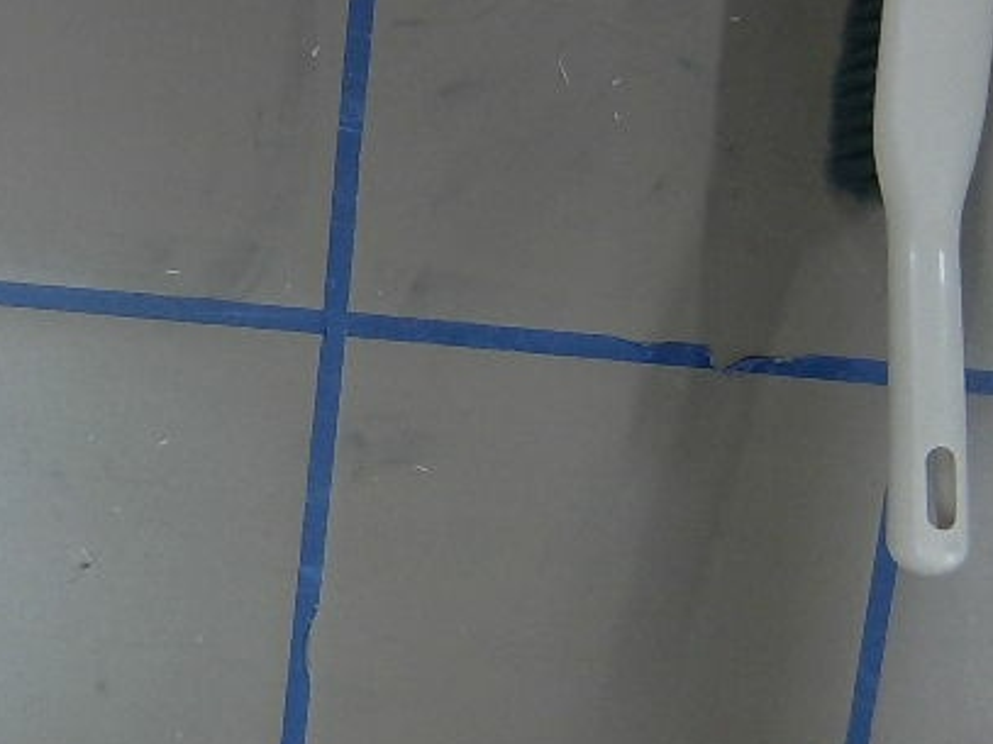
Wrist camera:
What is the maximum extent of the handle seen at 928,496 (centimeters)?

12.5 centimeters

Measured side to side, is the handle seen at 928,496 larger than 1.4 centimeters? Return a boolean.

true

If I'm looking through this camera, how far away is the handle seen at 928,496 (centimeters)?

37.5 centimeters

